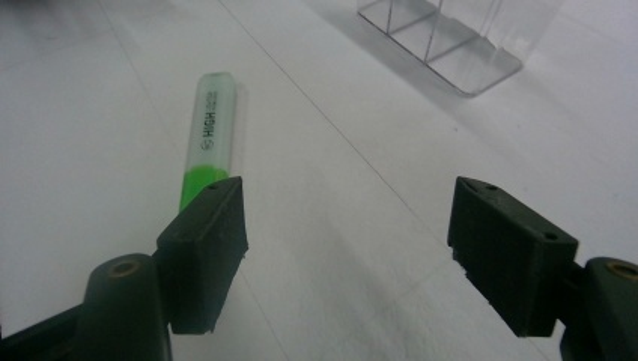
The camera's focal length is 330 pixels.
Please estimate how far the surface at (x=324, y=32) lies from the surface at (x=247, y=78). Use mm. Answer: About 77 millimeters.
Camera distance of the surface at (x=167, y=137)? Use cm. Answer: About 21.2 centimeters.
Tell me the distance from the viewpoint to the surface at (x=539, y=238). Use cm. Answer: About 6.7 centimeters.
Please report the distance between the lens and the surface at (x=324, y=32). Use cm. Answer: About 26.3 centimeters.
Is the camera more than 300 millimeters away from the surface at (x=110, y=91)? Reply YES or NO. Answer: NO.
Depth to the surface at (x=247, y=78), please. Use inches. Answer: About 9.3 inches.
